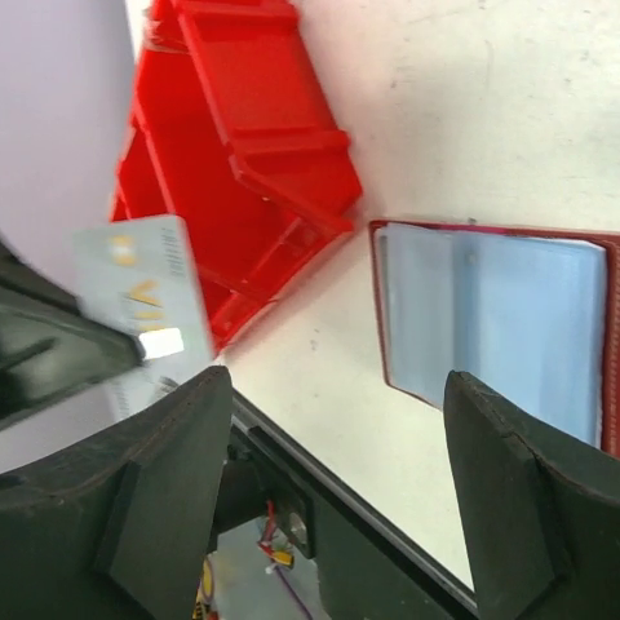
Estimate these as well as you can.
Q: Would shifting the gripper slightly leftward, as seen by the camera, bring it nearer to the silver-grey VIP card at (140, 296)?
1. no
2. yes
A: 2
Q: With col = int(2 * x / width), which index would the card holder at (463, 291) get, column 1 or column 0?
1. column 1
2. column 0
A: 1
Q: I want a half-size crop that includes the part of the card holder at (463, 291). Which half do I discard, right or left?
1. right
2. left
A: 2
